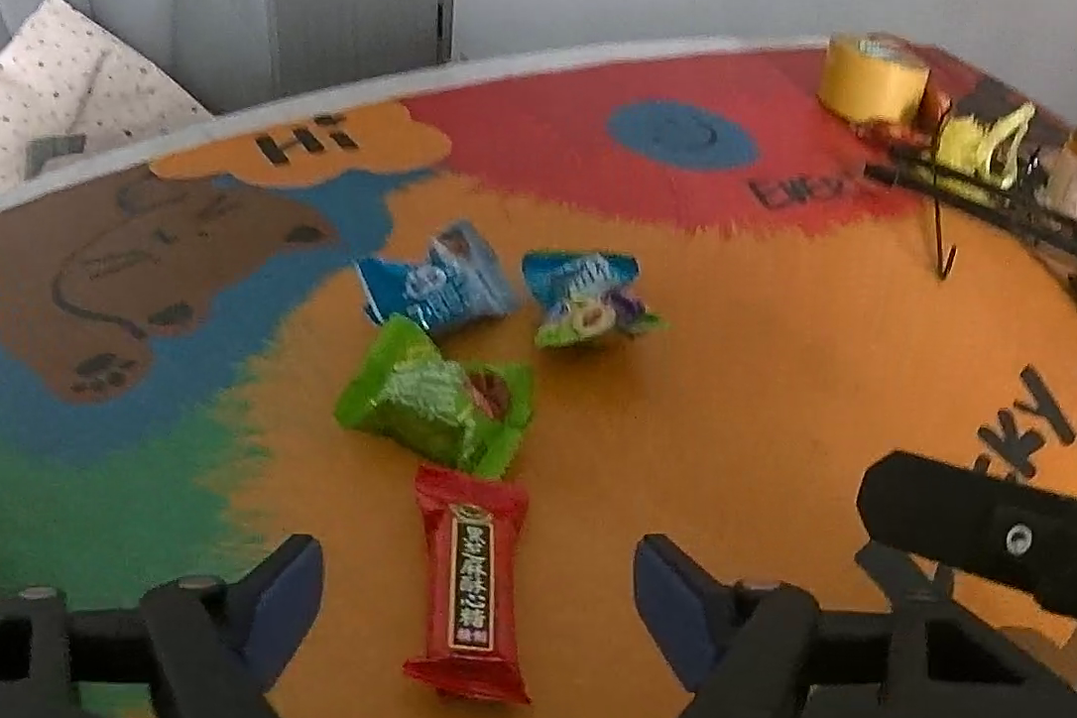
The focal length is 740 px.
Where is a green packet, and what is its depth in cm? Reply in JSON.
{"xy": [431, 397], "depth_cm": 22.9}
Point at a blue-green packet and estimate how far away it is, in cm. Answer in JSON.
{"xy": [586, 299], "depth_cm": 26.6}
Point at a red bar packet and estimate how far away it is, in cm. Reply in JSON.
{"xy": [470, 581], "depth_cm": 18.9}
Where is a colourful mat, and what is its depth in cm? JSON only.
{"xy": [736, 406], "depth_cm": 26.4}
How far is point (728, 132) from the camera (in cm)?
42.5
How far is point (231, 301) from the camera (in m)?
0.293
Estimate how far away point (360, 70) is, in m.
1.888
